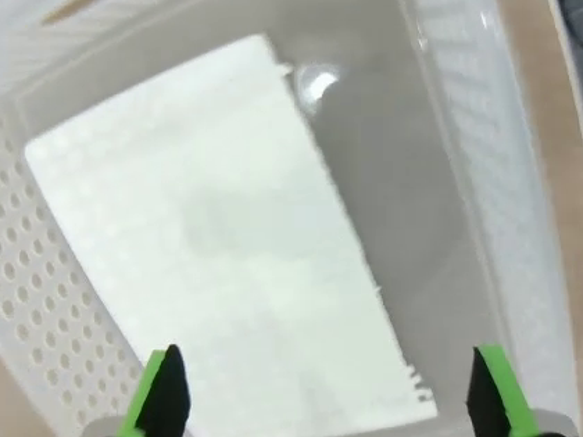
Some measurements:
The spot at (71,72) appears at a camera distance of 21 centimeters.
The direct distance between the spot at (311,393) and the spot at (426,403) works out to 6 centimeters.
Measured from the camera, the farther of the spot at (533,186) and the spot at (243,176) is the spot at (243,176).
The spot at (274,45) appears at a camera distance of 20 centimeters.
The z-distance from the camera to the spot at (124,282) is 24 centimeters.
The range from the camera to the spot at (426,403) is 25 centimeters.
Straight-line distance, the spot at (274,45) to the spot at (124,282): 14 centimeters.
